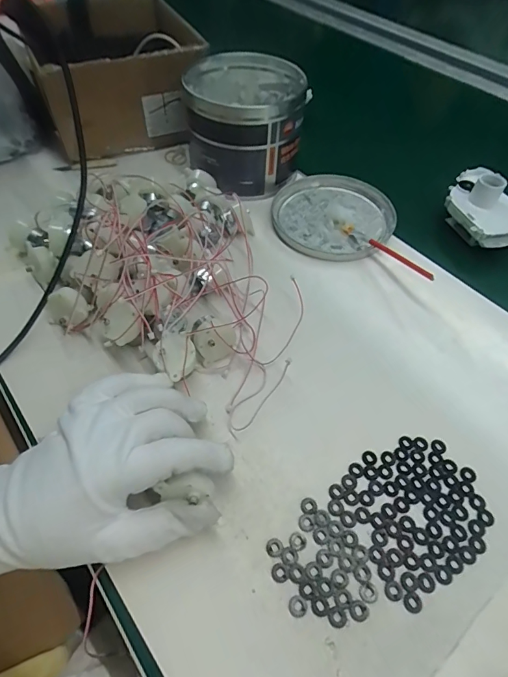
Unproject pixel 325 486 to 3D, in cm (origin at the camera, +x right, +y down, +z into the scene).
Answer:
(4.8, 10.0, 28.2)

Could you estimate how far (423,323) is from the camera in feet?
1.202

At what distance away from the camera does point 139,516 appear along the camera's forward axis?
0.240 metres

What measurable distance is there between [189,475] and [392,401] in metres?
0.165

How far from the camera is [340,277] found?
15.71 inches

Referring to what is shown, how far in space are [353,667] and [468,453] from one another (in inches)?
6.17

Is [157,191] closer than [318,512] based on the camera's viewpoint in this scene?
No

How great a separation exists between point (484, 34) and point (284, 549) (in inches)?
68.61

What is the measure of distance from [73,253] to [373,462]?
0.300m

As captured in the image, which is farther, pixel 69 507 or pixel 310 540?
pixel 310 540

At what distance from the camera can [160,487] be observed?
0.816 ft

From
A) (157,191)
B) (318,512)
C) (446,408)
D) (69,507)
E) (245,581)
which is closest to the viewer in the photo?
(69,507)

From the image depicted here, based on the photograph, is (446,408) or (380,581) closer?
(380,581)

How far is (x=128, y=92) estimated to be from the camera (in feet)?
1.583

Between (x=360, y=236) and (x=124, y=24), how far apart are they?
466 millimetres

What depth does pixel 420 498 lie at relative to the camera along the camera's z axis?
27.9 cm

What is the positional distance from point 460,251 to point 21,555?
3.082 ft

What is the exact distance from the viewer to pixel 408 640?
233 mm

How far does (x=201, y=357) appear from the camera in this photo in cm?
33.0

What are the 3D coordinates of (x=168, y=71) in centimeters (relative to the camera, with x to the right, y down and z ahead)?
(-9.9, -31.0, 48.2)

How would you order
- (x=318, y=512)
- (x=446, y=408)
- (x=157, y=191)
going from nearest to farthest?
1. (x=318, y=512)
2. (x=446, y=408)
3. (x=157, y=191)

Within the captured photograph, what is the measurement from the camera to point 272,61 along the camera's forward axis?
446 mm

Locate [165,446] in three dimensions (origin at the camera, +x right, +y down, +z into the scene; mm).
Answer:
(-52, 64, 247)
